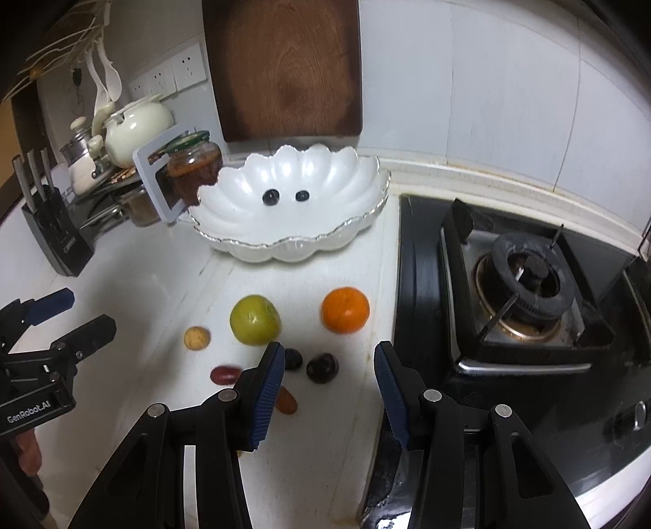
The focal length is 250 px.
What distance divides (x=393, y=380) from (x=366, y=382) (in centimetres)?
13.0

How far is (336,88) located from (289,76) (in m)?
0.082

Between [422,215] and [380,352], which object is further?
[422,215]

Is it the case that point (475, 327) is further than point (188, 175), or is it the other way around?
point (188, 175)

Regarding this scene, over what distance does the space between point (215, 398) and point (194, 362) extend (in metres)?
0.191

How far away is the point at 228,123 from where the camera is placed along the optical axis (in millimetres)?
381

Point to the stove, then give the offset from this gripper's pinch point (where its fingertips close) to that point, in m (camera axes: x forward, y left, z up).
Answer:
(525,293), offset (0.059, -0.189, 0.023)

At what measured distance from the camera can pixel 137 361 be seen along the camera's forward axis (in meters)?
0.225

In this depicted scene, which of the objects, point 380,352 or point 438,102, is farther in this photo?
point 438,102

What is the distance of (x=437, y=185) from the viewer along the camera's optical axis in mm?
407

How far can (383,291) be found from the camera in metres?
0.270

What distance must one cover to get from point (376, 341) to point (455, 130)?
37.0cm

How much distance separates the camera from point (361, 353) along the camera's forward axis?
0.736 ft

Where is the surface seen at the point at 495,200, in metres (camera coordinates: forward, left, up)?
(0.385, -0.318, 0.151)

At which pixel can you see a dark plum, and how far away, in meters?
(322, 367), 0.197 meters

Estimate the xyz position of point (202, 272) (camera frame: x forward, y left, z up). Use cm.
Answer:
(31.4, 17.4, 0.9)

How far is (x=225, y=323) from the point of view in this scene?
25.7cm

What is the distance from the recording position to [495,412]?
6.1 cm

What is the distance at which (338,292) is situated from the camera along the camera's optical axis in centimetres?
23.1
